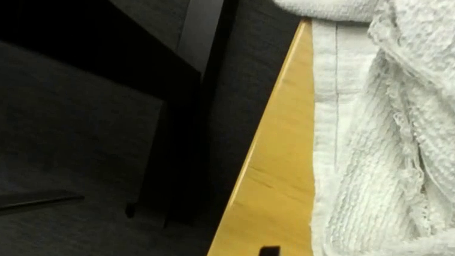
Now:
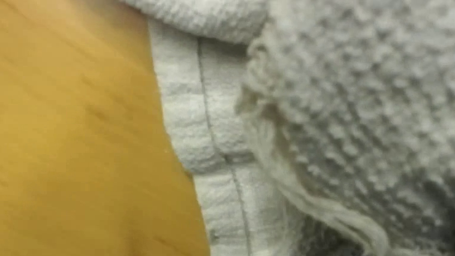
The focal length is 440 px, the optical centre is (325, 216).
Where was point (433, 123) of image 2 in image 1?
out of view
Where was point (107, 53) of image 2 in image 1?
out of view
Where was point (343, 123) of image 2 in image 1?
out of view
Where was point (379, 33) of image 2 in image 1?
out of view
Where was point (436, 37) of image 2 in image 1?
out of view
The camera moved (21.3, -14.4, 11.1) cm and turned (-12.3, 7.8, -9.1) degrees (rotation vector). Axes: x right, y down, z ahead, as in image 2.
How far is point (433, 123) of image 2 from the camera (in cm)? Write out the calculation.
Same point in image 1: out of view, so can't triangulate
Estimated depth ≈ 11.3 cm
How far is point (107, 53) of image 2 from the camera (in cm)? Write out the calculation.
Same point in image 1: out of view, so can't triangulate
Estimated depth ≈ 13.9 cm
